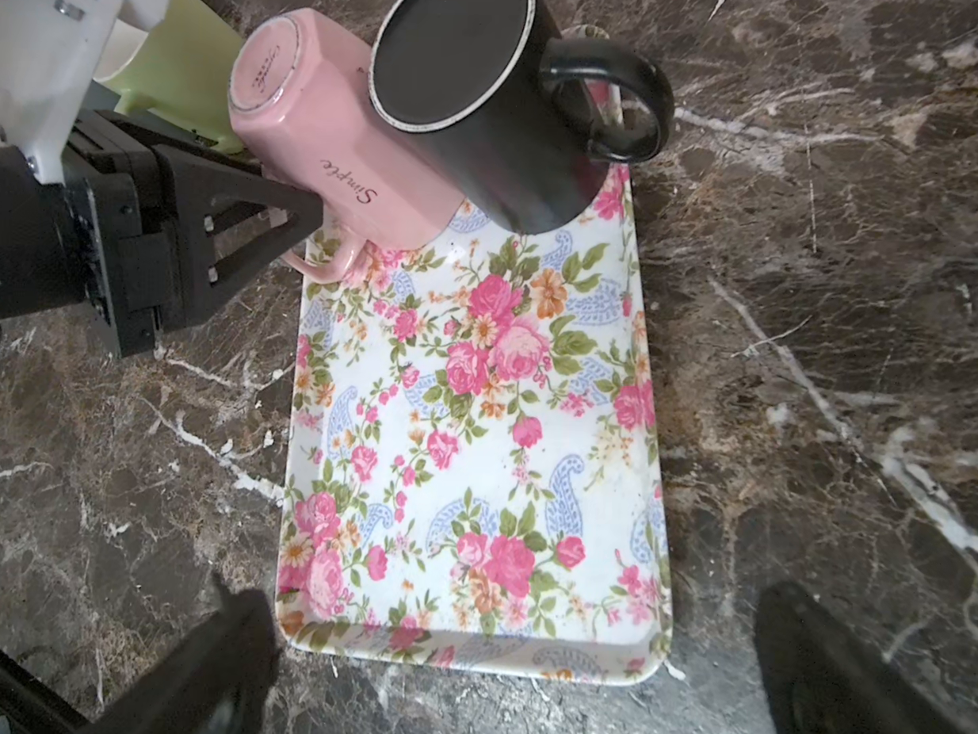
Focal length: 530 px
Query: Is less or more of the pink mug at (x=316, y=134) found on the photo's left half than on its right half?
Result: more
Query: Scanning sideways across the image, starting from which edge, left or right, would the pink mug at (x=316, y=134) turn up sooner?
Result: left
